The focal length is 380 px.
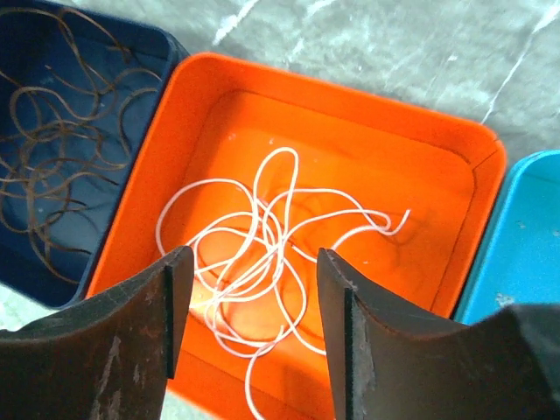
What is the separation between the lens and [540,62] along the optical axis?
0.758 ft

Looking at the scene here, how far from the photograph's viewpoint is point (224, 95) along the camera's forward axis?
0.271 metres

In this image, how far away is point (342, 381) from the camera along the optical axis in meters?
0.100

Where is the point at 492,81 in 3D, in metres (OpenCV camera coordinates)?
(0.131, -0.079, 0.236)

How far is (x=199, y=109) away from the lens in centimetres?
25.6

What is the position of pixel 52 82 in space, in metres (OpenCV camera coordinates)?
(-0.190, -0.107, 0.309)

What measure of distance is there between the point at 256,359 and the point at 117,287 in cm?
16.8

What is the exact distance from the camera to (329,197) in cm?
24.8

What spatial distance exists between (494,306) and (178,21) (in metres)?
0.295

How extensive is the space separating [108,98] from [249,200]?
14.7 centimetres

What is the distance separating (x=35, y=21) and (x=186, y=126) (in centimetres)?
16.7

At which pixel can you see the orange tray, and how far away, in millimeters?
(330, 97), 216 millimeters

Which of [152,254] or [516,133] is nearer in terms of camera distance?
[516,133]

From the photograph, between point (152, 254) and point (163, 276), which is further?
point (152, 254)

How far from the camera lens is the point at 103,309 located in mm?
82

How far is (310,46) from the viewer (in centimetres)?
26.5

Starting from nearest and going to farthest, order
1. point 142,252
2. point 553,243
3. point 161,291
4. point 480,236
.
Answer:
point 161,291 → point 480,236 → point 553,243 → point 142,252

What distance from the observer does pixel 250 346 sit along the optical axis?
9.76 inches
